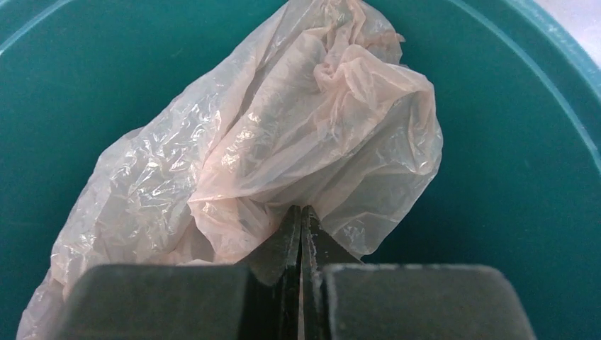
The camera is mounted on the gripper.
Between point <244, 125> and point <97, 162>, how much farther out is the latter? Tell me briefly.
Answer: Approximately 2.2 centimetres.
At what distance from the camera does point <70, 207> appear? Tell me briefly.
Answer: It's about 14.1 centimetres away.
Let me know the depth of point <1, 234>. Tell me briefly.
Answer: About 12.1 centimetres from the camera.
Point <157, 176> is how far from the camera? Tell me briefly.
Answer: Roughly 12.6 centimetres.
Point <158, 62> is how far from the camera? Tell me briefly.
Answer: About 13.5 centimetres.
distance point <1, 234> and point <157, 176>
Tell me briefly.
Answer: Roughly 6.5 centimetres.
What distance separates point <73, 157> from the camera? Tell me briefly.
Answer: Roughly 13.4 centimetres.
